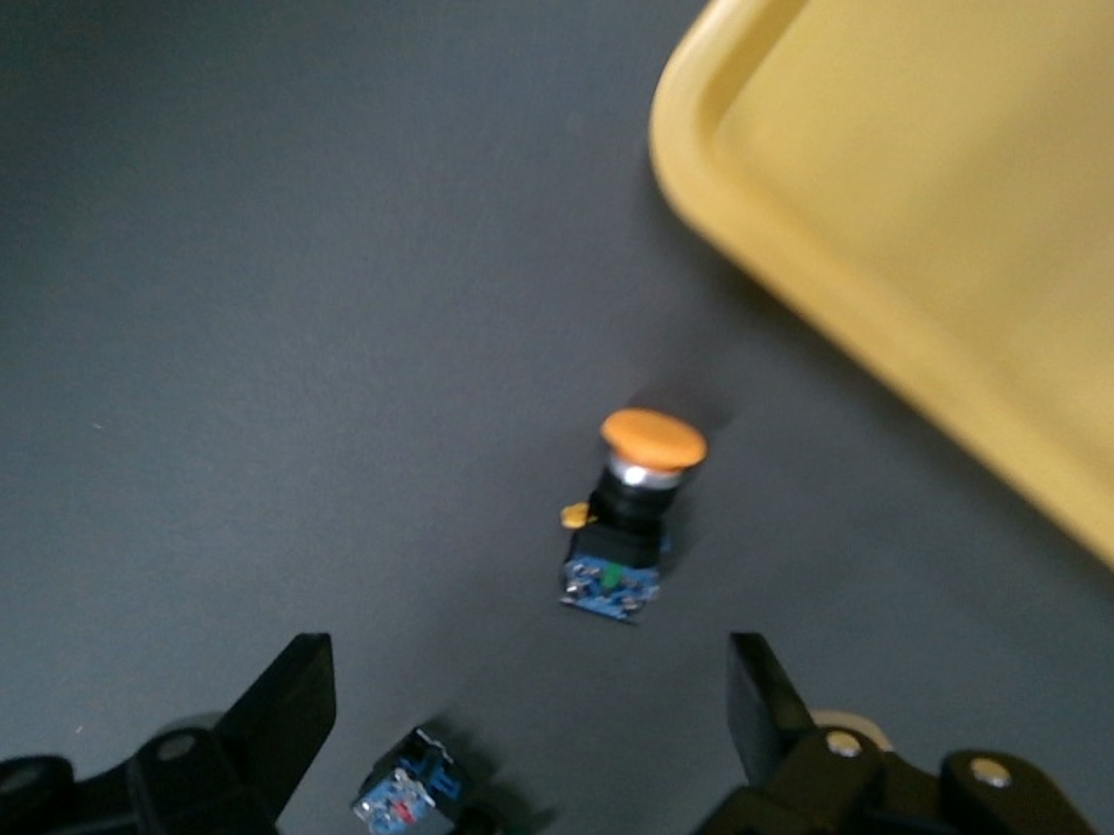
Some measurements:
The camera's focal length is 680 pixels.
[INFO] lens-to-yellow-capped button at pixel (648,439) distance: 24.8 cm
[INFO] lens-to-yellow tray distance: 23.5 cm
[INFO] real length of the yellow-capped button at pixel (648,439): 3.9 cm
